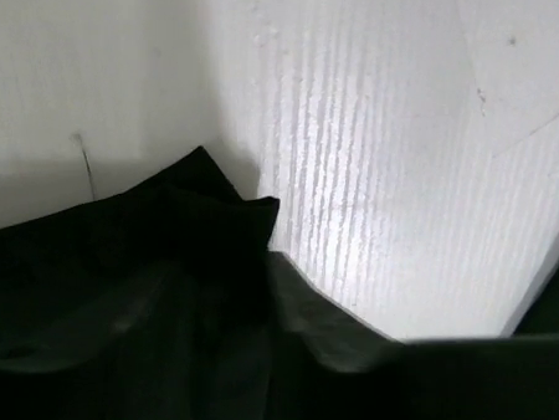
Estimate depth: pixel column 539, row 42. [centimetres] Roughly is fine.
about 14 centimetres
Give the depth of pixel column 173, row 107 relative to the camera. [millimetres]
about 126 millimetres
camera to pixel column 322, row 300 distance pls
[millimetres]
about 101 millimetres
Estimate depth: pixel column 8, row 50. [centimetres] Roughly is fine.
about 11 centimetres
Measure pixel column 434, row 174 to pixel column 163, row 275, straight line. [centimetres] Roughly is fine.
about 9 centimetres
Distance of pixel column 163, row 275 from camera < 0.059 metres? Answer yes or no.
no
